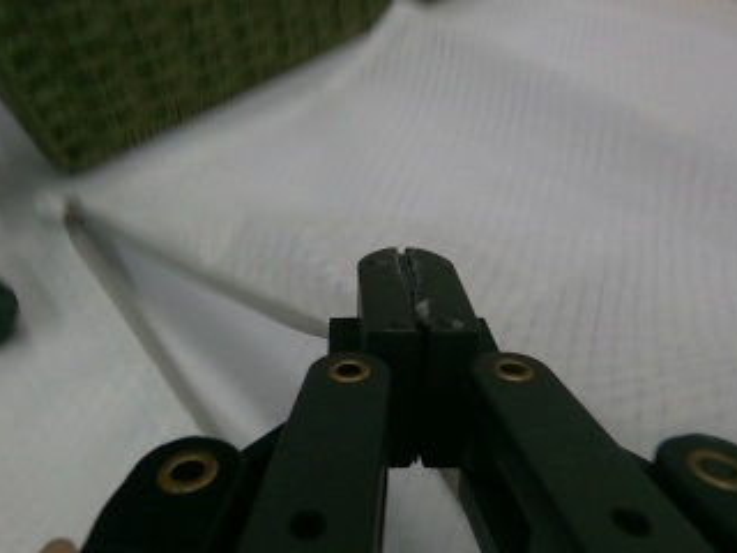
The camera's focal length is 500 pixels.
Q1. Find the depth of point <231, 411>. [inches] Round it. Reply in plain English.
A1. The camera sees point <231, 411> at a depth of 7 inches.

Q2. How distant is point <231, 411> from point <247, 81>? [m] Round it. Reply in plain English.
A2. The straight-line distance between point <247, 81> and point <231, 411> is 0.20 metres.

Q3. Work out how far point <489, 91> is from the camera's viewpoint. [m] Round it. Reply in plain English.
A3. The camera is separated from point <489, 91> by 0.27 metres.

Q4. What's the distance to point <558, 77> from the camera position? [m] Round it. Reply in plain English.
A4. Seen from the camera, point <558, 77> lies at a depth of 0.28 metres.

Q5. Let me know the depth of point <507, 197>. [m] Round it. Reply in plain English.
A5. Seen from the camera, point <507, 197> lies at a depth of 0.22 metres.

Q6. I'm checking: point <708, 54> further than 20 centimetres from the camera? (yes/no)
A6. Yes

